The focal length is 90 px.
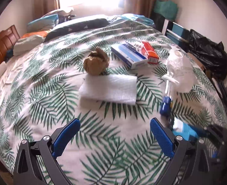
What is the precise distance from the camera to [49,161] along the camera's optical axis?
0.039 meters

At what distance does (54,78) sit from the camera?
249 millimetres

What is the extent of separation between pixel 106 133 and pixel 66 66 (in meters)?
0.258

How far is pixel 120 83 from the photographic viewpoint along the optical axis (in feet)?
0.673

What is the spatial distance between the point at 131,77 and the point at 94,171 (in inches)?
8.13

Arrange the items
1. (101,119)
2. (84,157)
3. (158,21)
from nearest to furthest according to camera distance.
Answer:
(84,157), (101,119), (158,21)

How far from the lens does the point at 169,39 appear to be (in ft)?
1.755

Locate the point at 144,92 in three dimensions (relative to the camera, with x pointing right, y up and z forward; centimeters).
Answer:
(7.6, 0.1, 21.6)

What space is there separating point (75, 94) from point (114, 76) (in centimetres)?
10.5

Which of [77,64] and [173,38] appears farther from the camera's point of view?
[173,38]

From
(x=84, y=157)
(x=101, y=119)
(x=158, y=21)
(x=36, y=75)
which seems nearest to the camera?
(x=84, y=157)

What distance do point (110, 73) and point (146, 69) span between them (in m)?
0.111

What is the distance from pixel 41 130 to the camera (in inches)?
5.79

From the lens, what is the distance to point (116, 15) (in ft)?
2.043

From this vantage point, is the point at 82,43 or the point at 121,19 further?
the point at 121,19

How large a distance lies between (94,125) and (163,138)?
0.128 meters

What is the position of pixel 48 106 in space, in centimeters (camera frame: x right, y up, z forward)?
(-16.2, -3.3, 18.8)

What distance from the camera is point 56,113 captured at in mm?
177

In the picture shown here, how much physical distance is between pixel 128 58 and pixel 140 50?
0.316 feet

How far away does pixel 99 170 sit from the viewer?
0.364 feet

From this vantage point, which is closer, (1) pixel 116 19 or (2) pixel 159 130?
(2) pixel 159 130

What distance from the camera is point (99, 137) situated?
15.2 centimetres

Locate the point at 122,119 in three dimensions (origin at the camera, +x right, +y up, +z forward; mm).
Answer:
(19, -51, 173)
